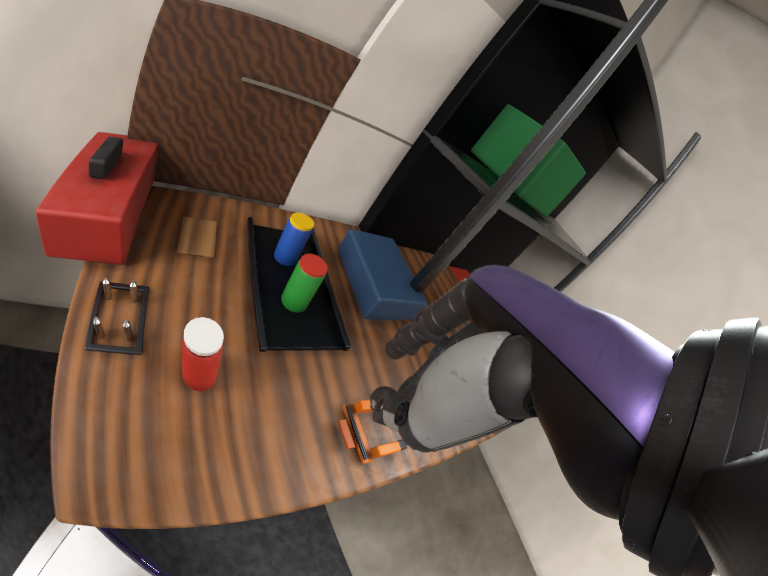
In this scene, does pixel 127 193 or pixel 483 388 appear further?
pixel 127 193

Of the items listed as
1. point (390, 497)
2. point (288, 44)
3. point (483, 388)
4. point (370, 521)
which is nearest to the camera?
point (483, 388)

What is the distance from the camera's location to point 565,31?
57.3 centimetres

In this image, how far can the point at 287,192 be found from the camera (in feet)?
2.99

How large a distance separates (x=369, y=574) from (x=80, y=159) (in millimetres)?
1773

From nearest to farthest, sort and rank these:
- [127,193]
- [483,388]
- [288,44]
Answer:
[483,388]
[127,193]
[288,44]

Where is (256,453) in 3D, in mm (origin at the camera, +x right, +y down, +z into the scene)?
(-218, 282, 431)

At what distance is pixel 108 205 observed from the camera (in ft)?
1.33

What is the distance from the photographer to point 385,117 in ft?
2.65

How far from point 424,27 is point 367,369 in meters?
0.92

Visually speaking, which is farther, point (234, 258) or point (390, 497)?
point (390, 497)

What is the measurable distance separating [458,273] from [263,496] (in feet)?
3.99

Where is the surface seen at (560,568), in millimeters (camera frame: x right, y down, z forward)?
(1114, 1771, 1074)

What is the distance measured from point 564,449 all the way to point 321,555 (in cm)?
137.5

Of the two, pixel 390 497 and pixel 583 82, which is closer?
pixel 583 82

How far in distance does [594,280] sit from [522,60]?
116.3cm

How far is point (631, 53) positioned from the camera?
413 millimetres

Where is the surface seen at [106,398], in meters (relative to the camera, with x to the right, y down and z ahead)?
(-0.457, 0.182, 0.324)

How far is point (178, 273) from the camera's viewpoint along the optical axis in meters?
0.57

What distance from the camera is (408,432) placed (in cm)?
16.8

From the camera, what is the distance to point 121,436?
306 millimetres

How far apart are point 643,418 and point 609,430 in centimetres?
1.1

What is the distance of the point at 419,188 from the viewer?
3.250 ft
